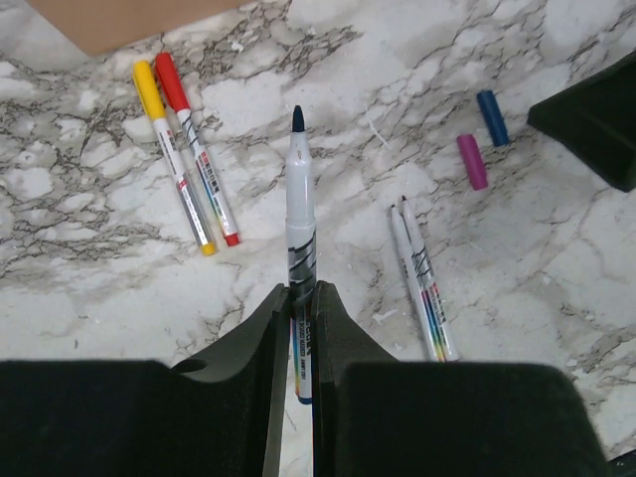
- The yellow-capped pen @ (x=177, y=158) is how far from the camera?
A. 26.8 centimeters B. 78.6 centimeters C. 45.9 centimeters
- A
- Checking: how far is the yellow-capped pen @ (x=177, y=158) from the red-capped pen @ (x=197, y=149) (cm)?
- 1.5 centimeters
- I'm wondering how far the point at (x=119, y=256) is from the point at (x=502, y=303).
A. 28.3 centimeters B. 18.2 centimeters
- A
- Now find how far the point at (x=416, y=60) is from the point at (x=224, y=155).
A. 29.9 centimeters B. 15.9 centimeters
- B
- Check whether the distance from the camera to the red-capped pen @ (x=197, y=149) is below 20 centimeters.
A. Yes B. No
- B
